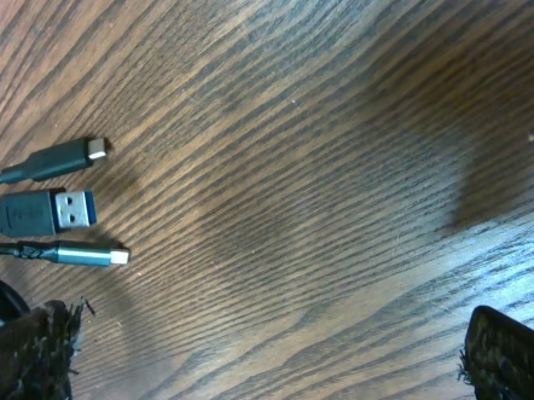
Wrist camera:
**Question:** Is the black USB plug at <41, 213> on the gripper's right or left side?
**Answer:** Left

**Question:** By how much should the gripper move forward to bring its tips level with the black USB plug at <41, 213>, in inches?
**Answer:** Approx. 2.7 in

